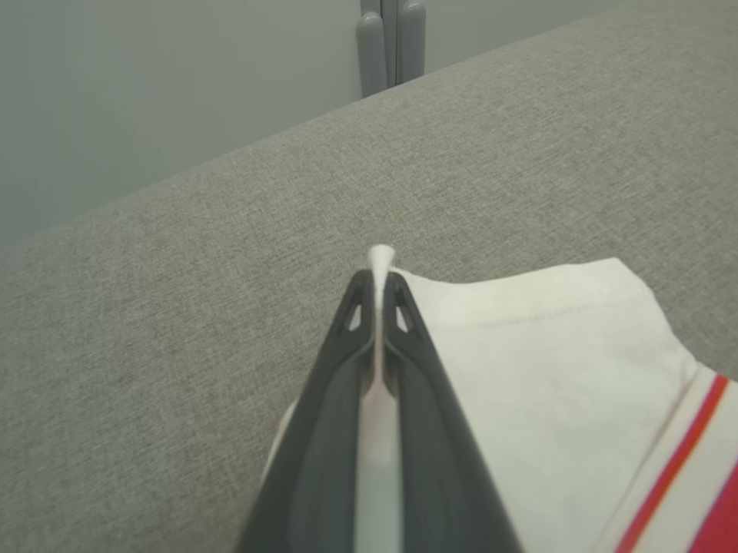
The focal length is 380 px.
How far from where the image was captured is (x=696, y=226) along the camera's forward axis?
0.485 feet

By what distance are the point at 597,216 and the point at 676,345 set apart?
0.187ft

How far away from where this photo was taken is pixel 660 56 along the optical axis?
0.220 meters

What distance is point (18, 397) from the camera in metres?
0.132

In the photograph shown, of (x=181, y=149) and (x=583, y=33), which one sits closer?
(x=583, y=33)

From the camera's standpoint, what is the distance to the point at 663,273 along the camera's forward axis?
0.454 feet

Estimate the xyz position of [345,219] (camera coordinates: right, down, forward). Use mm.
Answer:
(-10, -25, 164)

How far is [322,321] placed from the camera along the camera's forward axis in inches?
5.43

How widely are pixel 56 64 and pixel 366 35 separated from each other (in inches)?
14.60

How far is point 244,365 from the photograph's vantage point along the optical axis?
5.17 inches

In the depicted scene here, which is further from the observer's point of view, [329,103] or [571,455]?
[329,103]

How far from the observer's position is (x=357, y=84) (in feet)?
1.846

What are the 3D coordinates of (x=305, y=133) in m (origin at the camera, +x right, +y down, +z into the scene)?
(-0.037, -0.083, 0.214)

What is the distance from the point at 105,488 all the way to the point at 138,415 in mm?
23

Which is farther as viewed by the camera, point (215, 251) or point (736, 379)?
point (215, 251)

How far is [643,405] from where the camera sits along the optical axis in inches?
4.51

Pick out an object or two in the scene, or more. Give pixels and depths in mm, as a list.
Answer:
- white sleeve [552,369]: 124 mm

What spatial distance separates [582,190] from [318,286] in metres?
0.121
